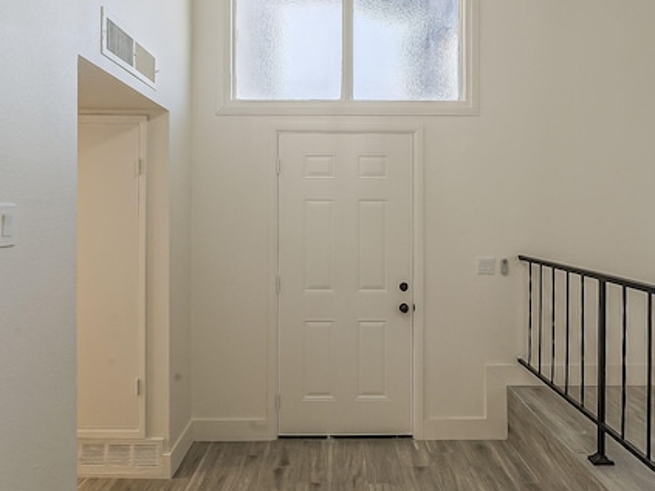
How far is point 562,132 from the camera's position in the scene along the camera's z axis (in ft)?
11.3

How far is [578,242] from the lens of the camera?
3465mm

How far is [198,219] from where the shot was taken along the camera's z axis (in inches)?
139

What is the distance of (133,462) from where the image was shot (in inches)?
123

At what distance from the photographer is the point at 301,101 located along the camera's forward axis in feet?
11.4

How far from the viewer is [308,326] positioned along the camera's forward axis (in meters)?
3.58

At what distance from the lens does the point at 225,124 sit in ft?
11.4

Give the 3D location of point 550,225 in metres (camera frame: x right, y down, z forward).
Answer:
(1.56, -0.14, 3.46)

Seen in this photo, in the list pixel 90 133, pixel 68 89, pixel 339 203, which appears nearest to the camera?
pixel 68 89

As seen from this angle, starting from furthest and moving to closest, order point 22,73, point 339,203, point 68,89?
point 339,203 → point 68,89 → point 22,73

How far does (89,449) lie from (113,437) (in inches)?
7.1

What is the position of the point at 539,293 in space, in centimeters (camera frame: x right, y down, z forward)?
(144, 32, 339)

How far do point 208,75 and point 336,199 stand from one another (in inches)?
48.7

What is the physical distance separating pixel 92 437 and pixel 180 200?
149cm

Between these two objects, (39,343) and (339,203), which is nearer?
(39,343)

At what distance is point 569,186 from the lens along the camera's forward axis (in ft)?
11.3

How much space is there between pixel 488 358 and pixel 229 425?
1.84 metres

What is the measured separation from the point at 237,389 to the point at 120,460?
802 millimetres

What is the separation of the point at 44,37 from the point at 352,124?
7.14ft

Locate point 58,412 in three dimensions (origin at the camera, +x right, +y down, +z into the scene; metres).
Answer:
(-0.91, 0.56, 1.79)

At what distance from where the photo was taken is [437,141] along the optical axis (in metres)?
3.45

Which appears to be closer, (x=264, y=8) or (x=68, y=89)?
(x=68, y=89)
